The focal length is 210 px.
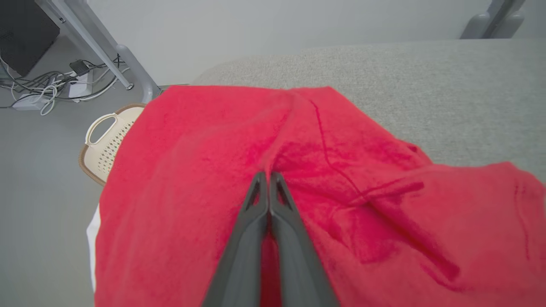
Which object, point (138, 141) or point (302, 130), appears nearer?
point (302, 130)

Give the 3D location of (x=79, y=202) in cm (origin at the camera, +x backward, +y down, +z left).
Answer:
(-65.2, 12.7, 62.2)

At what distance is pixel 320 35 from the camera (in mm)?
528

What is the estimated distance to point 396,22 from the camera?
1.570 feet

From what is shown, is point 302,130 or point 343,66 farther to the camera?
point 343,66

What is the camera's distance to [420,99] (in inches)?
7.62

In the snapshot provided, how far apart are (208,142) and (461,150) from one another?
0.20 m

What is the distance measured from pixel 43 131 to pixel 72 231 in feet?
1.85

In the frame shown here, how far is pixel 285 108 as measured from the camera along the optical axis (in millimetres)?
165

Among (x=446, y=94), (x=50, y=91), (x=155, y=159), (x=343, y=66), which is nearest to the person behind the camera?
(x=155, y=159)

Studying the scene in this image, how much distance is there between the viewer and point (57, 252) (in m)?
0.58

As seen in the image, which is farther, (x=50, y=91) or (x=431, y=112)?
(x=50, y=91)

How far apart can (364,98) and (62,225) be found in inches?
35.24

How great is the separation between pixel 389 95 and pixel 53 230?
941 mm

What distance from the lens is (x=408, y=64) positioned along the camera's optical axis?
22.5 cm

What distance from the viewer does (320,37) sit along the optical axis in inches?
20.95

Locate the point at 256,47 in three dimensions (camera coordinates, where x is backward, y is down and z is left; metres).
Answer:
(-0.576, -0.324, 0.045)

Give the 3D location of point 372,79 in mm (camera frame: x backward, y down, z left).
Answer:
(-219, -90, -106)

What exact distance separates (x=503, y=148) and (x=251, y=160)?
0.20 metres

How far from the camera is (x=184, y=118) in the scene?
0.600 feet

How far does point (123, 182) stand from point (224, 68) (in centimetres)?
20.4

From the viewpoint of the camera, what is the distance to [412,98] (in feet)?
0.64

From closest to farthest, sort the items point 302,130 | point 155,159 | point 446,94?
1. point 302,130
2. point 155,159
3. point 446,94
